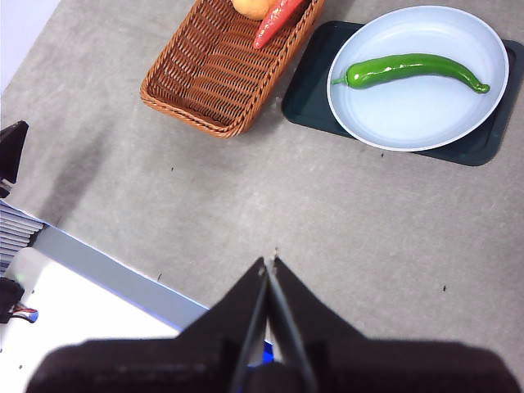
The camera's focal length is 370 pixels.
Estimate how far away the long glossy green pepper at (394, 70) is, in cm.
41.4
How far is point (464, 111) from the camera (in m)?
0.42
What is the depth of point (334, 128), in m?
0.48
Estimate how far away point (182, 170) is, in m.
0.54
